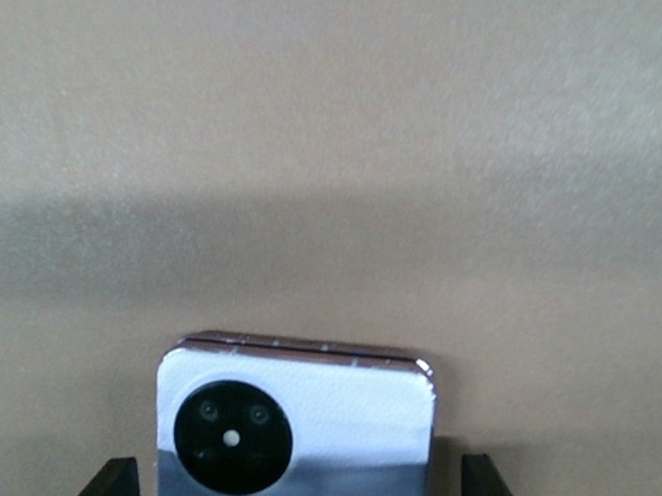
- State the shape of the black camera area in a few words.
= Round, like a disc
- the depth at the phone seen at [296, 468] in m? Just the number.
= 0.137
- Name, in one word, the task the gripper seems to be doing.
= Grasping
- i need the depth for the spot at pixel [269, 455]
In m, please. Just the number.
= 0.137
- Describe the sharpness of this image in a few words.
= Slightly blurry and grainy
